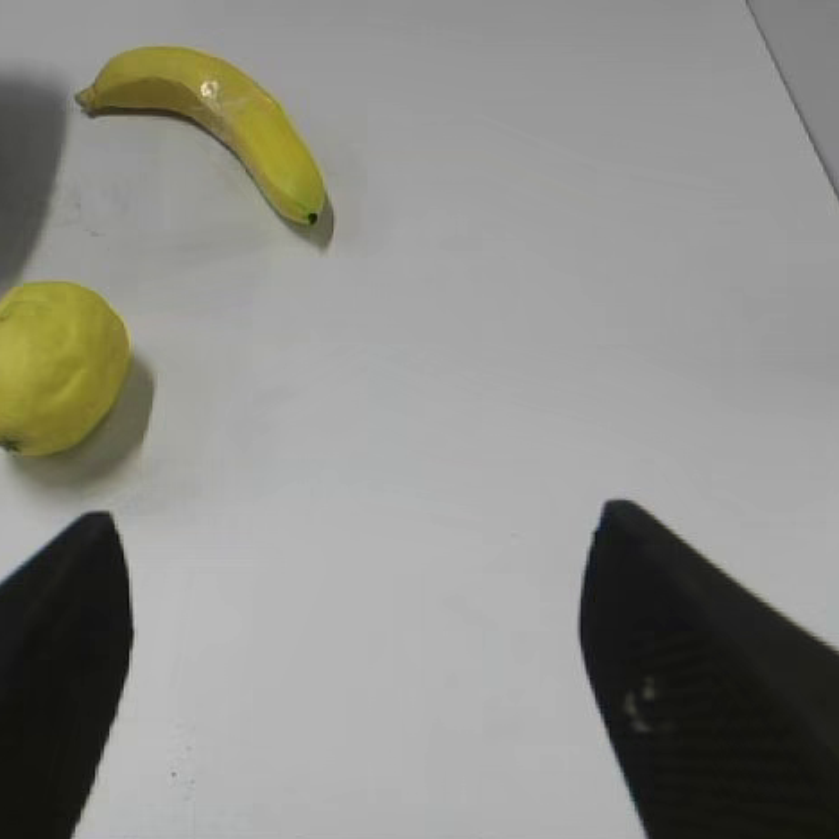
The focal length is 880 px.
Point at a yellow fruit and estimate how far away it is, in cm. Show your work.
Position in the image: (47, 366)
Edges: (4, 448), (84, 287)
Size in the image = sqrt((84 - 4)**2 + (448 - 287)**2) = 180 px
Actual size ~ 7.1 cm
Distance = focal length * actual size / size in the image = 880 * 7.1 / 180 = 34.7 cm
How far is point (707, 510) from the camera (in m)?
0.35
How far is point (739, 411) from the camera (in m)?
0.37
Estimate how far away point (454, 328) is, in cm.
40.8
